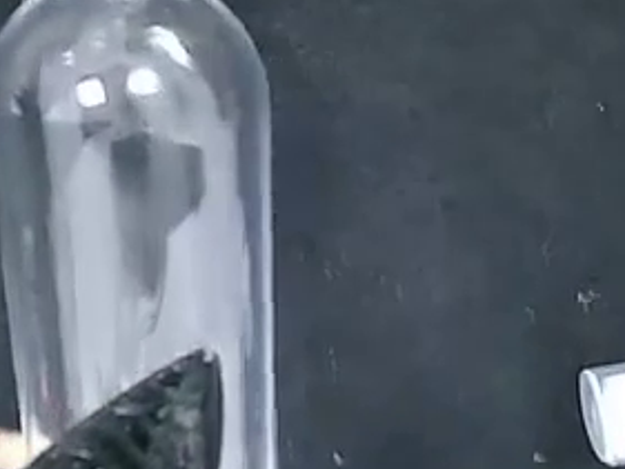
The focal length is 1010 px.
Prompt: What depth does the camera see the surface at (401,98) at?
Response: 176 mm

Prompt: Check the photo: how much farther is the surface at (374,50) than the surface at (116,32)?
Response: 34 mm

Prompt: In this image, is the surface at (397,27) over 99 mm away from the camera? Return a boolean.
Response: true

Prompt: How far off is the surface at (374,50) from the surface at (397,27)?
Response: 5 mm

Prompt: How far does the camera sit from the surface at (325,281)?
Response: 186 mm

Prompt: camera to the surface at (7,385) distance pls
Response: 191 mm

